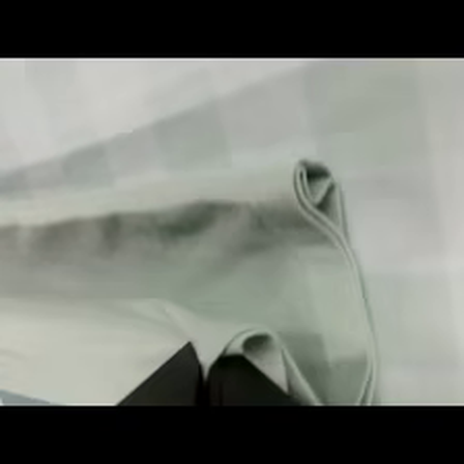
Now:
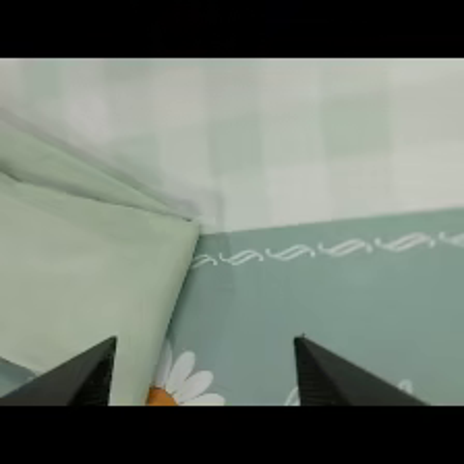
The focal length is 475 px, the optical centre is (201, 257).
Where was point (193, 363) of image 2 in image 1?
out of view
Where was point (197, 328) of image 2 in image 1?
out of view
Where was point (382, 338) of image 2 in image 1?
out of view
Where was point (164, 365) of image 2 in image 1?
out of view
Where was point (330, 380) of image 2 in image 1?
on the gripper
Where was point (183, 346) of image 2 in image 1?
out of view
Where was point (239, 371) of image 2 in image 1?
out of view
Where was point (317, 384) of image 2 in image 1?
on the gripper
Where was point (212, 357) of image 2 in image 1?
out of view
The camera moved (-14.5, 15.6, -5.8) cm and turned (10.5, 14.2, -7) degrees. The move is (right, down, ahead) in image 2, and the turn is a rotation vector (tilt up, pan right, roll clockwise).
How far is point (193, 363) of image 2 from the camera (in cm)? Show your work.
Same point in image 1: out of view, so can't triangulate
Depth by eye ≈ 36.9 cm
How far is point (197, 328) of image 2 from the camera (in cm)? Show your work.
Same point in image 1: out of view, so can't triangulate
Depth by eye ≈ 36.3 cm
